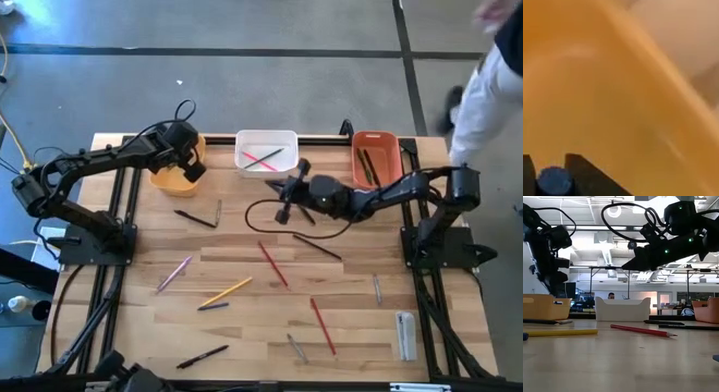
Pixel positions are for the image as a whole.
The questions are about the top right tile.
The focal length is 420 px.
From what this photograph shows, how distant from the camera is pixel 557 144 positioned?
19.0cm

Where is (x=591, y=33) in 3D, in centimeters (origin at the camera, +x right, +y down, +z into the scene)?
(-1.4, -2.9, 19.3)

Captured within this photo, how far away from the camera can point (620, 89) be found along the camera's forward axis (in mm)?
194

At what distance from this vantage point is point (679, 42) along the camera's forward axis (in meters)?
0.196

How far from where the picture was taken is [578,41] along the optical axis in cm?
19.7

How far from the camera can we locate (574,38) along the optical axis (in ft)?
0.643

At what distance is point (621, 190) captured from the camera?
8.5 cm

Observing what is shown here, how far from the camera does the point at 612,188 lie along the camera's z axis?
3.33 inches

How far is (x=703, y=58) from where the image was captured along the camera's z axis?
19.4 cm

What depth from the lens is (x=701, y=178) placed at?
184 mm
